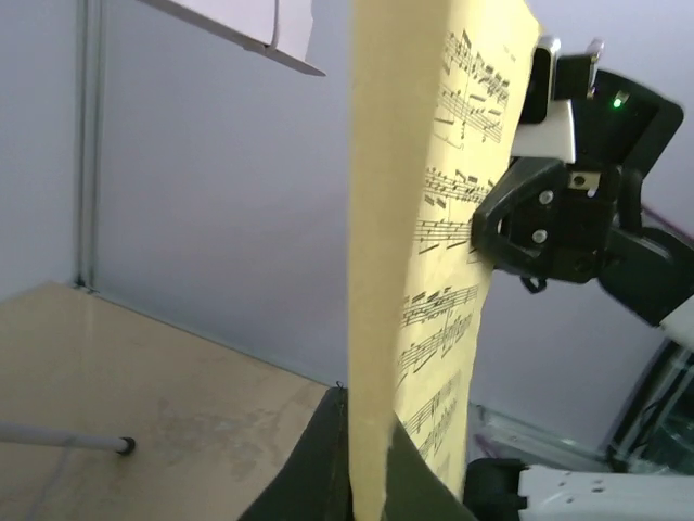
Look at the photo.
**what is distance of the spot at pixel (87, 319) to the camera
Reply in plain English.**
The distance between the lens and the spot at pixel (87, 319) is 70.3 centimetres.

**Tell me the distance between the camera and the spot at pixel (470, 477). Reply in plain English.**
From where the picture was taken, the spot at pixel (470, 477) is about 42.6 centimetres away.

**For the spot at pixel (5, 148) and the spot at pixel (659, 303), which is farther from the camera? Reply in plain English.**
Between the spot at pixel (5, 148) and the spot at pixel (659, 303), the greater distance from the camera belongs to the spot at pixel (5, 148).

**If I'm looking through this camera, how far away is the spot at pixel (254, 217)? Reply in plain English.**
The depth of the spot at pixel (254, 217) is 72.1 centimetres.

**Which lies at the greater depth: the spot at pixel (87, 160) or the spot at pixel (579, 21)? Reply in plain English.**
Checking the spot at pixel (87, 160) against the spot at pixel (579, 21), the farther from the camera turns out to be the spot at pixel (87, 160).

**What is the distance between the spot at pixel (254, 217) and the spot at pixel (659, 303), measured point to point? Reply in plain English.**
The distance from the spot at pixel (254, 217) to the spot at pixel (659, 303) is 58.2 centimetres.

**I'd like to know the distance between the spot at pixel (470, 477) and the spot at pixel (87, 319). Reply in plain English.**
The segment joining the spot at pixel (470, 477) and the spot at pixel (87, 319) has a length of 63.6 centimetres.

